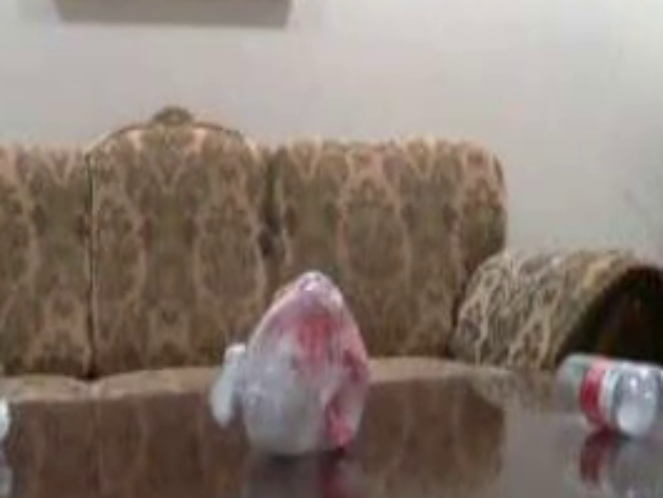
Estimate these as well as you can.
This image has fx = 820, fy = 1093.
The z-distance from the camera to point (594, 88) is 3.11 metres.
The distance from the camera to point (161, 161) is 2.39 metres.
From point (366, 301) to point (371, 411) it is 1.32 metres.
Given point (366, 301) and point (371, 411), the farther one from the lens is point (366, 301).
The distance between the lens and point (649, 143) is 3.18 metres.
Between point (649, 143) and point (594, 88), the distance is 0.27 metres.
In camera coordinates, point (529, 143) has a depth of 3.04 metres.
Point (101, 326) lies at roughly 2.24 metres from the camera.
